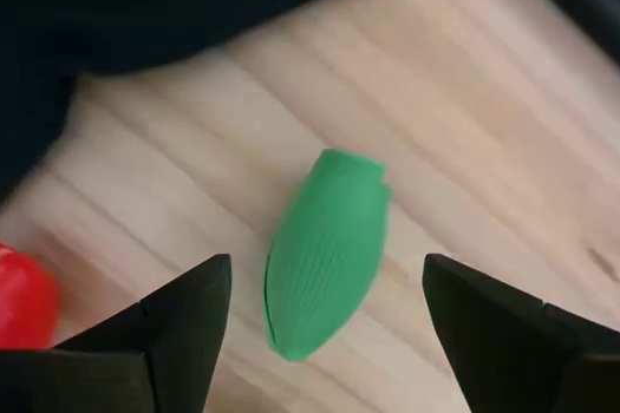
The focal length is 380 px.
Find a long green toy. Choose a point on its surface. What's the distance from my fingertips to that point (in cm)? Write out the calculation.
Where the fingertips would meet: at (334, 267), depth ≈ 10.9 cm
Long green toy: at (325, 269), depth ≈ 14.3 cm
Ahead = object depth − fingertip depth = 14.3 − 10.9 = 3.4 cm
Right of the fingertips ≈ 0.0 cm
Down from the fingertips ≈ 0.7 cm
Total distance = √(ahead² + right² + down²) = √(3.4² + 0.0² + 0.7²) = 3.5 cm
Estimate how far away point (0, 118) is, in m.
0.17
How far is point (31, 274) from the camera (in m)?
0.15
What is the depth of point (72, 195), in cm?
17.6
